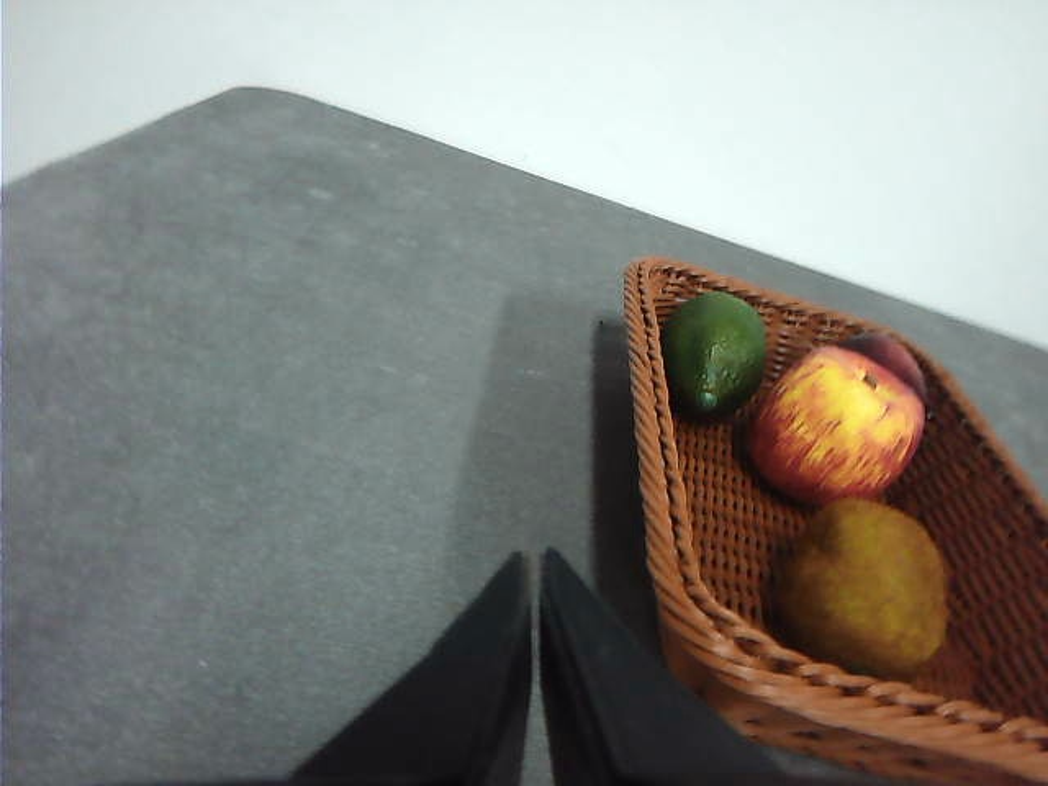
**Question:** If y increases upward from the bottom of the image, is the y of the red-yellow apple minus the y of the yellow-brown fruit negative or positive? Answer in JSON.
**Answer:** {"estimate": "positive"}

**Question:** Where should a highlight box go to cover the red-yellow apple, left or right? Answer in JSON.
**Answer:** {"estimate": "right"}

**Question:** Where would you grab the green lime, its right or left side, to pull it in toward the middle of the image? Answer in JSON.
**Answer:** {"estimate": "left"}

